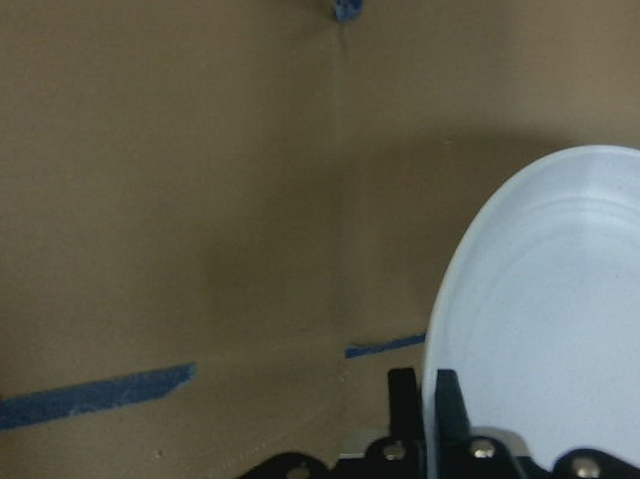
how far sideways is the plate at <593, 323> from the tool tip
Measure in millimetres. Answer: With respect to the gripper tips, the lateral displacement of the plate at <593, 323> is 71 millimetres to the right.
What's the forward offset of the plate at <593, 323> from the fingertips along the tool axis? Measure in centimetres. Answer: Along the tool axis, the plate at <593, 323> sits beyond the tool tip by 5.6 centimetres.
